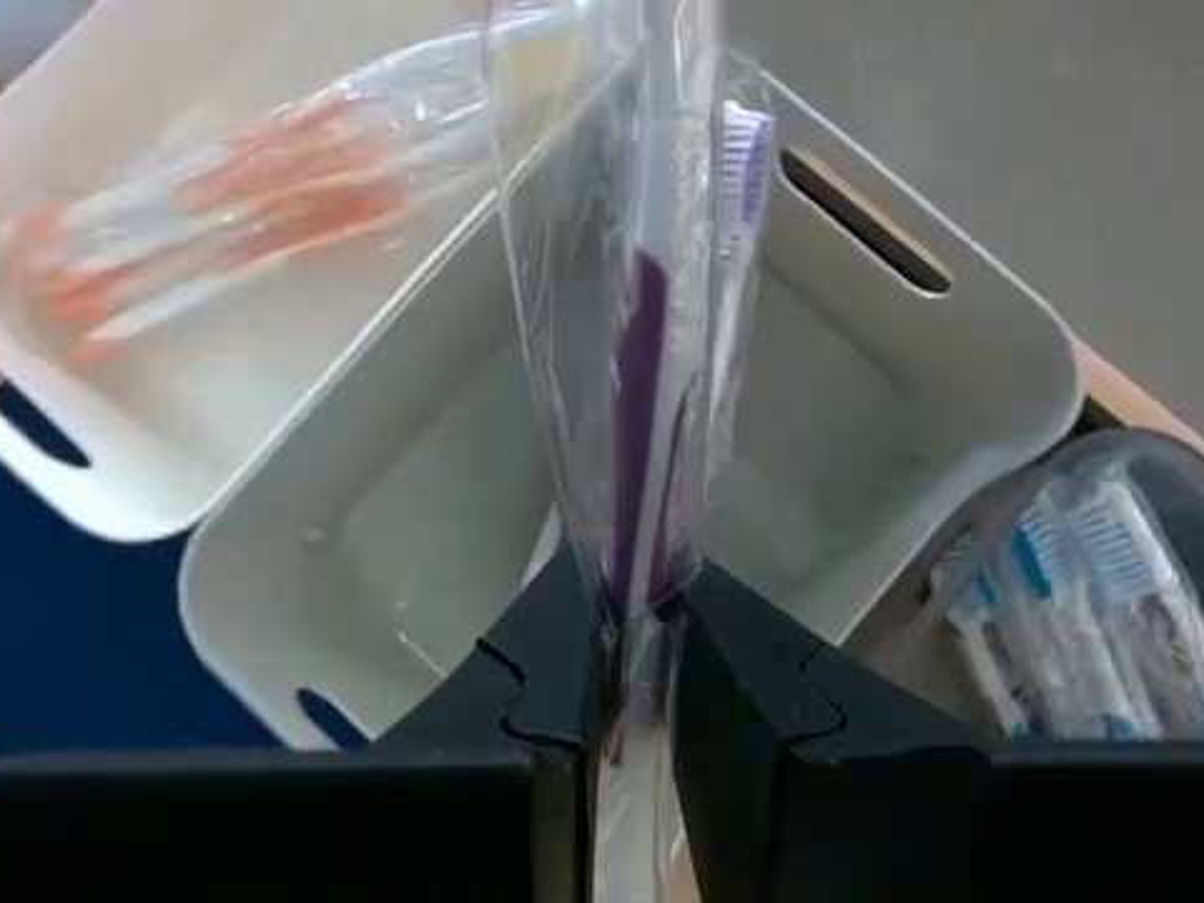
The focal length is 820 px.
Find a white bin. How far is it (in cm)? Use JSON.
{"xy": [911, 392], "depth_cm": 25.6}
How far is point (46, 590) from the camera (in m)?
0.265
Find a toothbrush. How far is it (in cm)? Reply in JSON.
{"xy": [1157, 625], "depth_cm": 20.2}
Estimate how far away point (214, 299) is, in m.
0.250
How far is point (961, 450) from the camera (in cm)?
22.6
